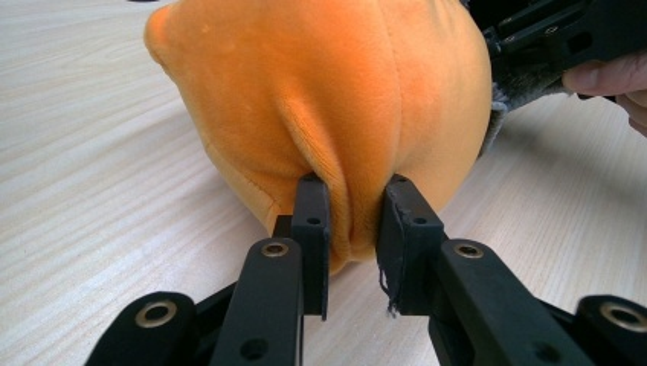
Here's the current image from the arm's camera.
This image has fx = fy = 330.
Let me know the depth of the orange plush at x=321, y=107. Report lengths in centimeters. Leave out the unit.
Answer: 8.6
Where along the depth axis is point x=86, y=113, counting from the camera, in centimeters? Leave out the unit.
Answer: 18.5
distance camera point x=478, y=209
Report lengths in centimeters. Leave out the unit.
Answer: 18.9
